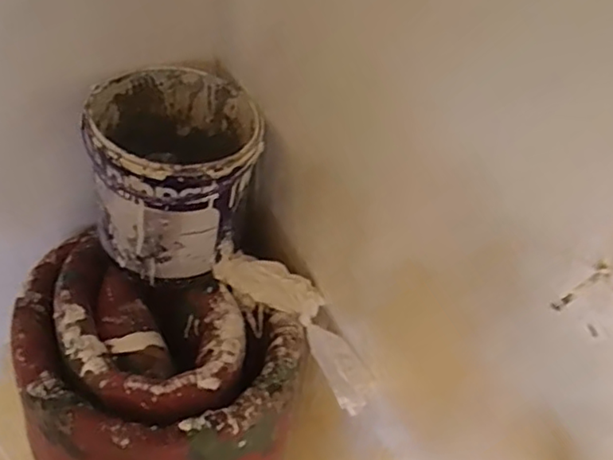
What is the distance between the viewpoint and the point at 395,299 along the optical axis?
56.1 centimetres

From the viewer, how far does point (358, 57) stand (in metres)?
0.61

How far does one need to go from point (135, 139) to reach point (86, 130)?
123 millimetres

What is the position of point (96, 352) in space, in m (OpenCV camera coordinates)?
(-0.213, 0.124, 0.615)

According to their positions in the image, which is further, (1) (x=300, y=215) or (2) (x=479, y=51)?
(1) (x=300, y=215)

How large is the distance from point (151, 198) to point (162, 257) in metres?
0.10

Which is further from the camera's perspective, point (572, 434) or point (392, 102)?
point (392, 102)

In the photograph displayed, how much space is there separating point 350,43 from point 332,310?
310mm

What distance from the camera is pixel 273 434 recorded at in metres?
0.65

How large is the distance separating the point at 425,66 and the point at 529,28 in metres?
0.11

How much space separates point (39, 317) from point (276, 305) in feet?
0.85

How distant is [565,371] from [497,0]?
374mm

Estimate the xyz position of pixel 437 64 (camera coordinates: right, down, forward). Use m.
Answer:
(0.138, -0.174, 0.639)

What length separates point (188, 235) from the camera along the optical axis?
641 mm

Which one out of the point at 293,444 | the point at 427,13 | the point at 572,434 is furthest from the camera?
the point at 293,444

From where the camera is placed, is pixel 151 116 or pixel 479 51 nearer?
pixel 479 51

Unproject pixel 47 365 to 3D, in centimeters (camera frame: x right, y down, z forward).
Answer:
(-26.1, 13.6, 60.9)

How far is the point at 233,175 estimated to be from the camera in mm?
602

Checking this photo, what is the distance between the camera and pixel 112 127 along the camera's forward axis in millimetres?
681

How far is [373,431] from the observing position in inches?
28.37

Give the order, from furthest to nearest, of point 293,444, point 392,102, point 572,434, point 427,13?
point 293,444 → point 392,102 → point 427,13 → point 572,434

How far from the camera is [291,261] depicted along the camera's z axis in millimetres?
742

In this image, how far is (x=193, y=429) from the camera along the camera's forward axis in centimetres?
57.8
